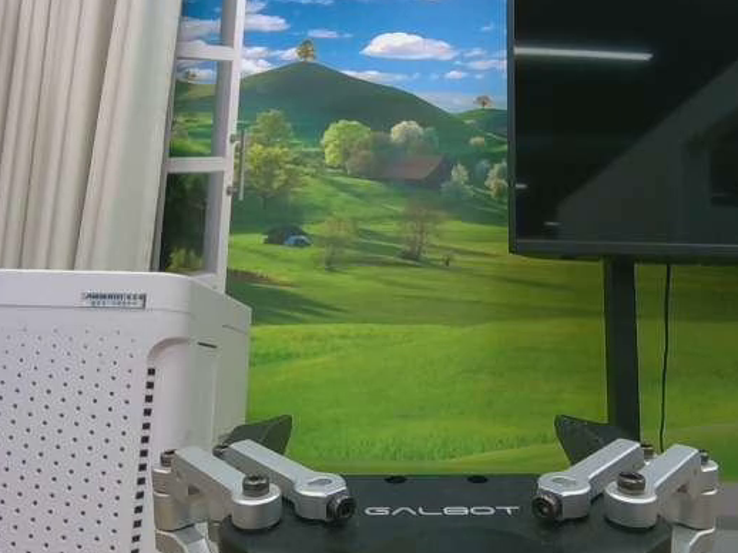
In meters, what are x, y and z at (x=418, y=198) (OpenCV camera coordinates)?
(0.101, -0.156, 1.140)

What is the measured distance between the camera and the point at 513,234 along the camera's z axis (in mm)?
839

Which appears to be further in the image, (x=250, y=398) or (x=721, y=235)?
(x=250, y=398)

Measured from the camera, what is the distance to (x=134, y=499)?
1.852 ft

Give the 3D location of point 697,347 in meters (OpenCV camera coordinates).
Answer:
(0.628, 0.135, 1.035)

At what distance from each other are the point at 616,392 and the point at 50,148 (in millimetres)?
1093

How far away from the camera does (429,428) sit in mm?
1053

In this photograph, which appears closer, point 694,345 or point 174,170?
point 694,345

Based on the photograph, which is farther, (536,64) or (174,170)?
(174,170)

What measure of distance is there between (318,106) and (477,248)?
0.450 metres

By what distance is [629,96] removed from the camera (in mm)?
866

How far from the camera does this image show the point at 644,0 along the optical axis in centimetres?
89.1

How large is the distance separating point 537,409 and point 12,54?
47.50 inches

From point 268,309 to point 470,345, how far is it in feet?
1.326

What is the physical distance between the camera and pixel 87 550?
55.6cm

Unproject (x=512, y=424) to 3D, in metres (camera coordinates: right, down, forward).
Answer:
(0.271, 0.280, 1.040)

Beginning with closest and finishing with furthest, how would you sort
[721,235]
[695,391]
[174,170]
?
[721,235]
[695,391]
[174,170]

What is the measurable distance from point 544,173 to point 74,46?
910mm

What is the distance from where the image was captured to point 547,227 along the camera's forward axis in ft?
2.752

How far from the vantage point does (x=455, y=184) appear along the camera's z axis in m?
1.139

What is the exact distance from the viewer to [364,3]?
1.235m

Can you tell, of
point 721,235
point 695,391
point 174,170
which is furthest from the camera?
point 174,170

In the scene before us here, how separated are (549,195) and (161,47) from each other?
828 mm
